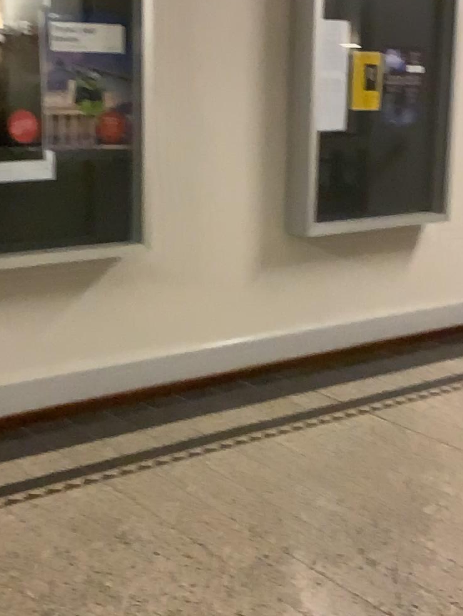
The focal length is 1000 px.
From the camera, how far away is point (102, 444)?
4.16 m

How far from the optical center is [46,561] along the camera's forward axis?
3.17 meters

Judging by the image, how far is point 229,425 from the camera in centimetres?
440

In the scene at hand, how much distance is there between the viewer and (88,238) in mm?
4372

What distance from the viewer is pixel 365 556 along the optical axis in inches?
128

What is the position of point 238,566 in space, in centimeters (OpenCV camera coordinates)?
(2, 81, 318)

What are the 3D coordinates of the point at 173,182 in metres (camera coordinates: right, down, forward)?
(-0.27, -0.59, 4.69)

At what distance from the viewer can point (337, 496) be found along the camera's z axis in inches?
146

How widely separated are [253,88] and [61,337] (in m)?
1.56

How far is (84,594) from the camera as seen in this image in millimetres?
2983

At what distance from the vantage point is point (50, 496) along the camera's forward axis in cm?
366

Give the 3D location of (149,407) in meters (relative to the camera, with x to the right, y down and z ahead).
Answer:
(-0.38, 0.45, 4.61)

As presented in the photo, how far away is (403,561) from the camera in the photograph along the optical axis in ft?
10.6
